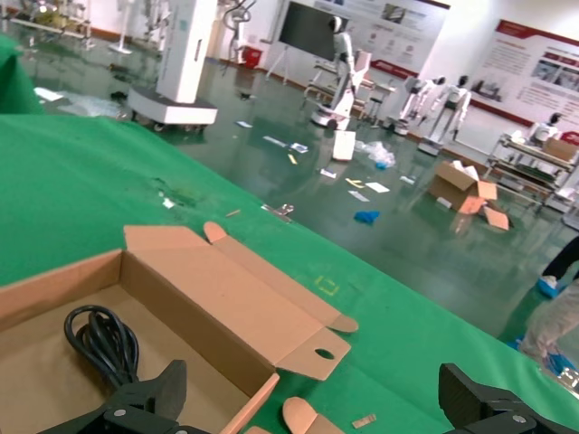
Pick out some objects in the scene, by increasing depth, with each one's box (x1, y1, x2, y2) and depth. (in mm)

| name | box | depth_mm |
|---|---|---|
| coiled black cable | [64, 305, 139, 389] | 338 |
| open cardboard box | [0, 223, 357, 434] | 406 |
| white humanoid robot | [128, 0, 217, 132] | 3035 |
| clear plastic bag | [58, 91, 121, 118] | 3055 |
| open cardboard box | [428, 162, 498, 214] | 3866 |
| white humanoid robot | [311, 16, 371, 130] | 4865 |
| clear plastic bag | [368, 142, 395, 167] | 4887 |
| white humanoid robot | [527, 113, 562, 147] | 5339 |
| white wall poster | [472, 21, 579, 131] | 5395 |
| metal cart | [483, 134, 575, 209] | 5408 |
| white humanoid robot | [419, 76, 471, 156] | 5683 |
| white humanoid robot | [386, 77, 446, 136] | 5943 |
| white wall poster | [314, 0, 450, 79] | 5960 |
| black display screen | [279, 2, 334, 61] | 6033 |
| red bucket | [243, 46, 262, 69] | 6441 |

